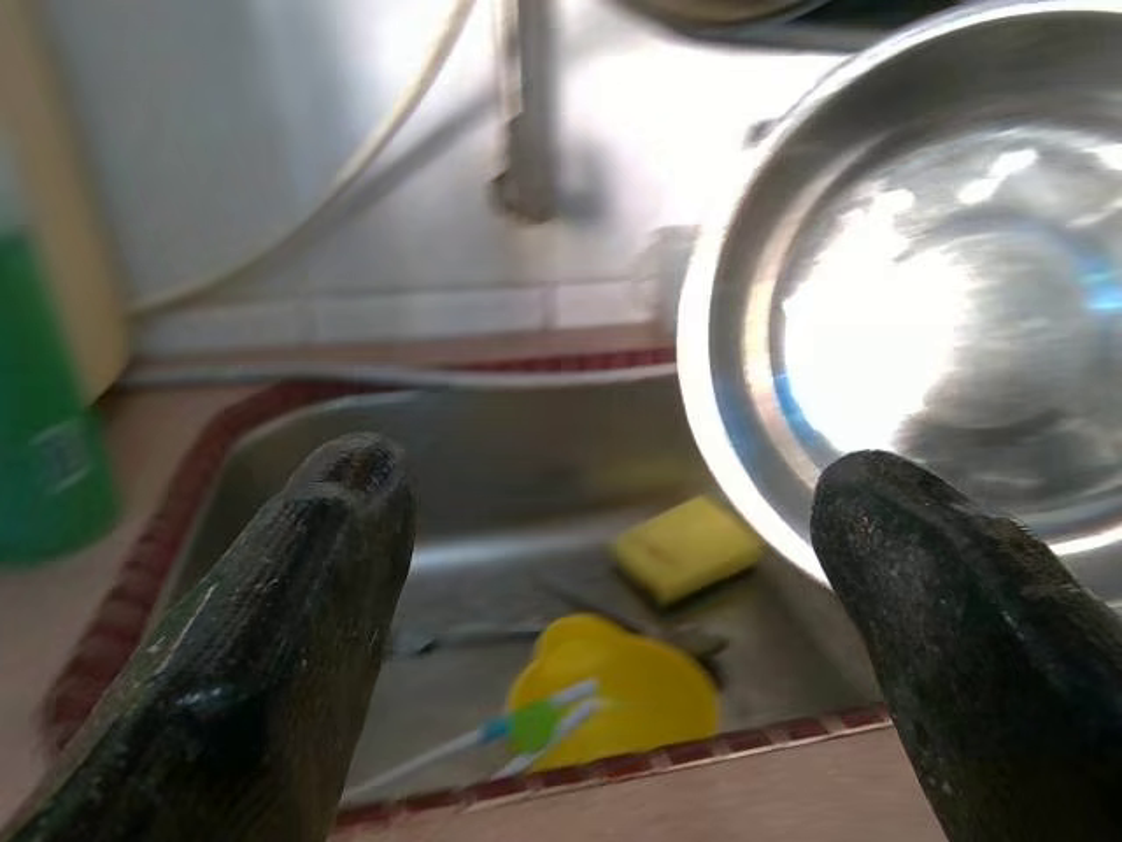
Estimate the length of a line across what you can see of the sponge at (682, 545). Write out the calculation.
Physical span ≈ 7.1 cm
Opposite edges: (664, 511), (707, 592)
Span in the image = √((707 − 664)² + (592 − 511)²) = 92 px
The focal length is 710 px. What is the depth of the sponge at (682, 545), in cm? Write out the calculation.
Distance from the camera = focal length × physical span / span in the image = 710 × 7.1 / 92 = 54.8 cm
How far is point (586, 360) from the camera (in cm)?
52.7
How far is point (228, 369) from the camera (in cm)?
47.7
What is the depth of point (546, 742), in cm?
33.4
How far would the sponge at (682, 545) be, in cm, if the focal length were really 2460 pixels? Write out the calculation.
Distance from the camera = focal length × physical span / span in the image = 2460 × 7.1 / 92 = 189.8 cm
